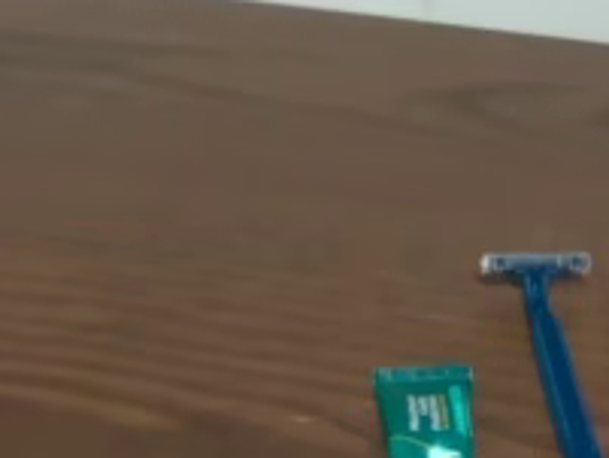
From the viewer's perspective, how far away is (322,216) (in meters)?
0.436

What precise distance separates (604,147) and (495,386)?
0.189 meters

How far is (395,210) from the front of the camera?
0.440 metres

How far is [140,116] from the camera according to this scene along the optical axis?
0.511 meters

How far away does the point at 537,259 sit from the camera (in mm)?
389

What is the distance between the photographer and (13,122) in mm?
505

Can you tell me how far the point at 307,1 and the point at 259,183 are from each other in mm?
205

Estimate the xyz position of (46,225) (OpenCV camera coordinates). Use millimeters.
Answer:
(-101, -2, 436)

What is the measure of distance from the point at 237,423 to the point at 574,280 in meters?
0.148

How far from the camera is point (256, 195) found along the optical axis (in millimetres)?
451

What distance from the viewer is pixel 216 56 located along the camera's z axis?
1.863ft

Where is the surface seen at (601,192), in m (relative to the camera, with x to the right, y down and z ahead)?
(0.140, -0.017, 0.450)

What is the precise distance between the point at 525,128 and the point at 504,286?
0.136 m

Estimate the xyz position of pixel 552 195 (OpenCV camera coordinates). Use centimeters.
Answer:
(11.5, -1.5, 44.8)

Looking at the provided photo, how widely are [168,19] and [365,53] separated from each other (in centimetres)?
11.8

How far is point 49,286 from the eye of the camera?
0.401 m

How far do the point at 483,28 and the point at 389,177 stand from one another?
19.0 cm

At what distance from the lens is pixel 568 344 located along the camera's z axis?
364 mm
